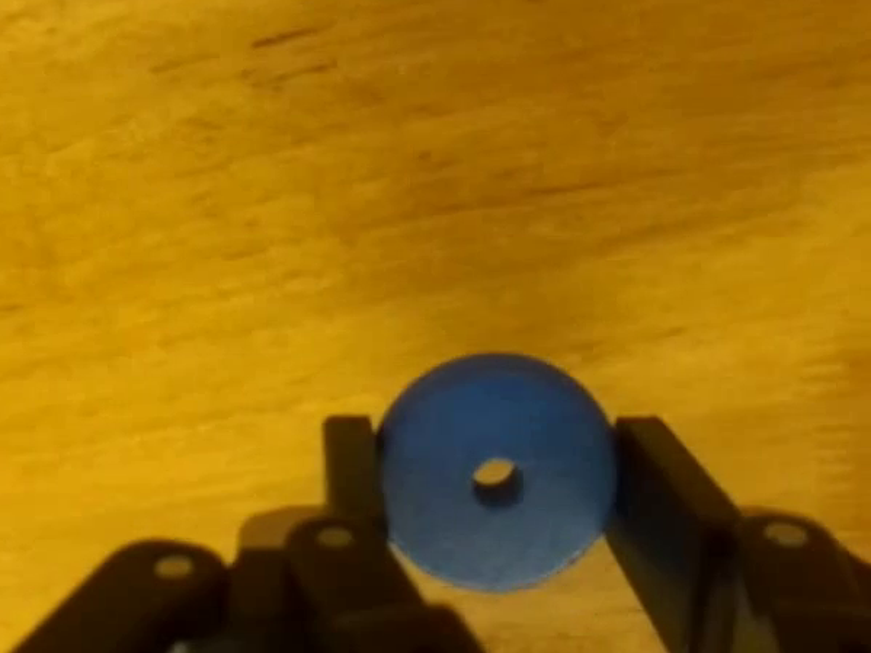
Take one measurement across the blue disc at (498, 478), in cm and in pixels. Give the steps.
Real size ≈ 3.6 cm
Edges: (498, 355), (498, 591)
Size in pixels = 591 - 355 = 236 px
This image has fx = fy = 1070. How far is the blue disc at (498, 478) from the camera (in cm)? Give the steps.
Depth = focal length × real size / size in pixels = 1070 × 3.6 / 236 = 16.3 cm
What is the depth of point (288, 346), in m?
0.198
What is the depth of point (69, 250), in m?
0.199
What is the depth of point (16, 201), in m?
0.197
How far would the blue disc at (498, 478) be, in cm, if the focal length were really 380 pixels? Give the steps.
Depth = focal length × real size / size in pixels = 380 × 3.6 / 236 = 5.8 cm
